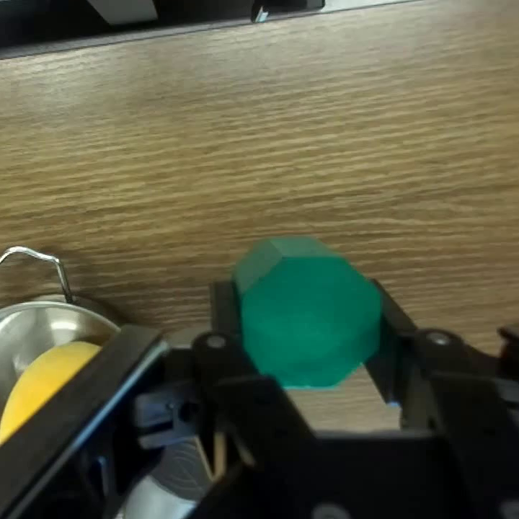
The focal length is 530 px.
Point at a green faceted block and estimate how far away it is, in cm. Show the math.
Location: (316, 324)
Opposite edges: (239, 315), (380, 310)
Apparent size = √((380 - 239)² + (315 - 310)²) = 141 px
True size ≈ 3.9 cm
Depth = focal length × true size / apparent size = 530 × 3.9 / 141 = 14.7 cm
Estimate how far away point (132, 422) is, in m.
0.11
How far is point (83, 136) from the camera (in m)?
0.24
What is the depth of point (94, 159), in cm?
24.6
